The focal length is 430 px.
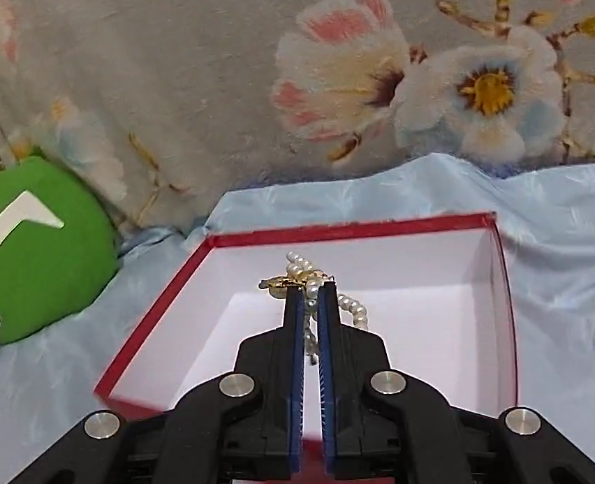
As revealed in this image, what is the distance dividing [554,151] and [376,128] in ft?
0.789

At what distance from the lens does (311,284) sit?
0.136 meters

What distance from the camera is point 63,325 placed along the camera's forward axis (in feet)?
1.872

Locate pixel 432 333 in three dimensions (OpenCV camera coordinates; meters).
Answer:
(0.131, 0.092, 0.404)

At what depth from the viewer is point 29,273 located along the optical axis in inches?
22.77

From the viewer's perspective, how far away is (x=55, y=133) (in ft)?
1.964

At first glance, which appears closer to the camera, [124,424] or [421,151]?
[124,424]

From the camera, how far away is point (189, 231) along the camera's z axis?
2.310 ft

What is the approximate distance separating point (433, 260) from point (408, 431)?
38.5 cm

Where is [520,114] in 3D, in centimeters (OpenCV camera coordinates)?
(26.8, -14.7, 45.4)

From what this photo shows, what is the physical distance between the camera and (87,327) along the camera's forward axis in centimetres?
55.1

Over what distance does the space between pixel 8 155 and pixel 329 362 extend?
31.74 inches

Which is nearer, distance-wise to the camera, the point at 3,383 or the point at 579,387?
the point at 579,387

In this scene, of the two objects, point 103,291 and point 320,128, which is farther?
point 103,291

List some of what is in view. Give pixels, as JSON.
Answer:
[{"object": "pearl strand", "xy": [356, 309]}]

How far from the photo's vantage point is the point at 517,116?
45.6 cm

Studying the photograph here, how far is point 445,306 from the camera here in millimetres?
429
